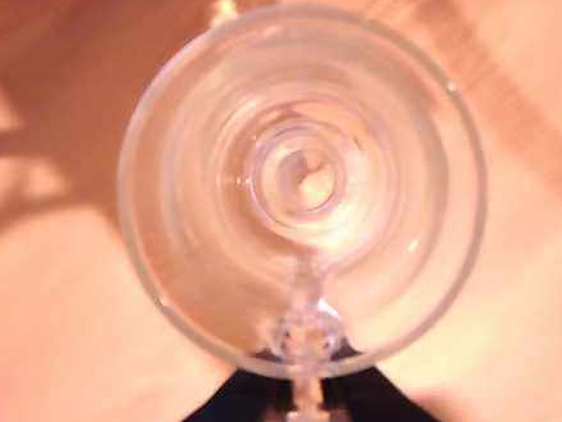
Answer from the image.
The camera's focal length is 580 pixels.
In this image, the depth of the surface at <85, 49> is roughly 27 centimetres.
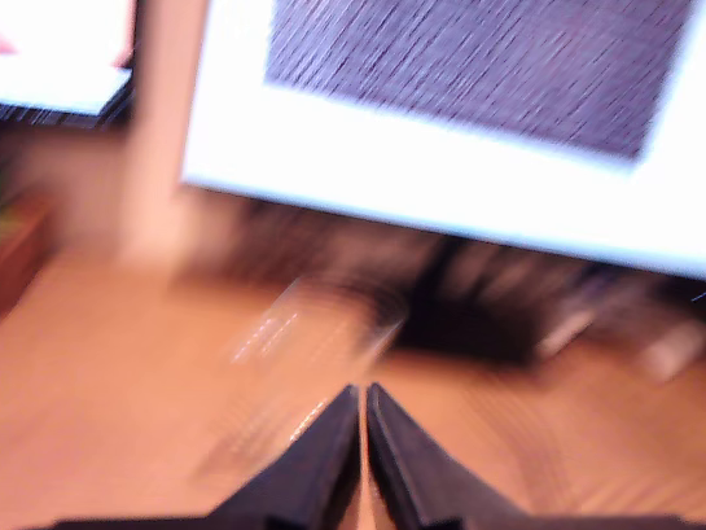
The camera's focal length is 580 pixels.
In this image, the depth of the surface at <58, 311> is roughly 45 centimetres.
